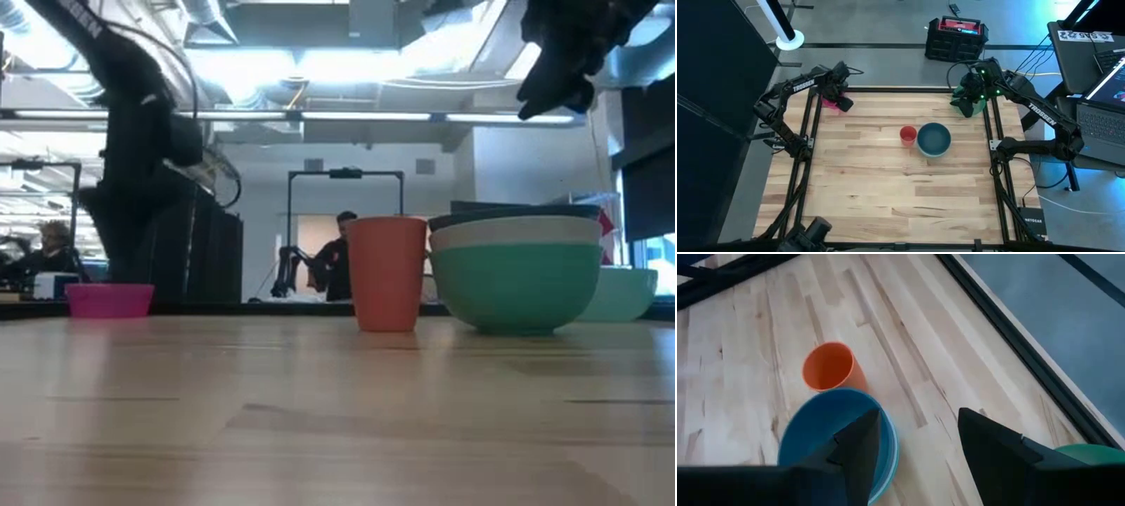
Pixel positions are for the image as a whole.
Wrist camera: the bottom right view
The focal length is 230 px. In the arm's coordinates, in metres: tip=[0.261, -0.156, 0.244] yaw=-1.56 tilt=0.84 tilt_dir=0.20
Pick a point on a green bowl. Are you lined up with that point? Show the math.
Green bowl: pixel (1090, 454)
Spot straight below the gripper: (943, 469)
Gap right in the image: about 0.172 m
Gap up in the image: about 0.010 m
Image right, in the arm's axes = (cos(yaw), sin(yaw)) = (cos(-1.56), sin(-1.56)) = (0.011, -1.000)
Image up, in the arm's axes = (-sin(yaw), cos(yaw)) = (1.000, 0.011)
Move = gap right * image right + gap up * image up = 0.172 * (0.011, -1.000) + 0.010 * (1.000, 0.011) = (0.012, -0.172) m
Goal = tip + move = (0.261, -0.156) + (0.012, -0.172) = (0.273, -0.328) m
Distance to move = sqrt(0.012^2 + (-0.172)^2) = 0.172 m
Lined up (within 0.02 m)? 0.172 >= 0.02, so no
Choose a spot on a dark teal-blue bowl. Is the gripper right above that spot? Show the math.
Dark teal-blue bowl: pixel (817, 422)
Spot straight below the gripper: (943, 469)
Gap right in the image: about -0.166 m
Gap up in the image: about 0.058 m
Image right, in the arm's axes = (cos(yaw), sin(yaw)) = (cos(-1.56), sin(-1.56)) = (0.011, -1.000)
Image up, in the arm's axes = (-sin(yaw), cos(yaw)) = (1.000, 0.011)
Move = gap right * image right + gap up * image up = -0.166 * (0.011, -1.000) + 0.058 * (1.000, 0.011) = (0.056, 0.167) m
Goal = tip + move = (0.261, -0.156) + (0.056, 0.167) = (0.317, 0.011) m
Distance to move = sqrt(0.056^2 + 0.167^2) = 0.176 m
Lined up (within 0.02 m)? 0.176 >= 0.02, so no
